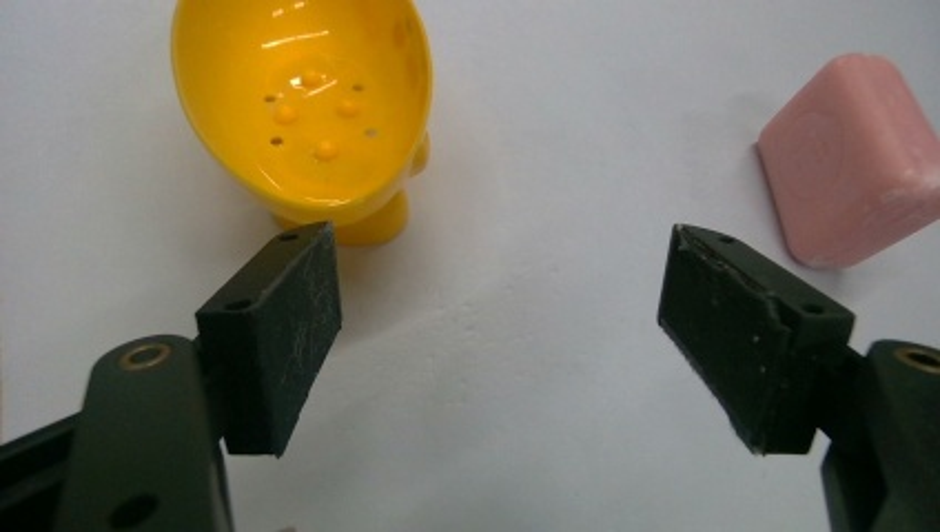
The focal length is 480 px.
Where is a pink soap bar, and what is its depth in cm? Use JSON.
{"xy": [847, 145], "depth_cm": 18.1}
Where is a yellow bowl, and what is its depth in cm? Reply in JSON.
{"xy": [302, 72], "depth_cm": 17.8}
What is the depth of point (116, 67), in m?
0.199
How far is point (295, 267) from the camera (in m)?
0.087
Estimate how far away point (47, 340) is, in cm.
14.4
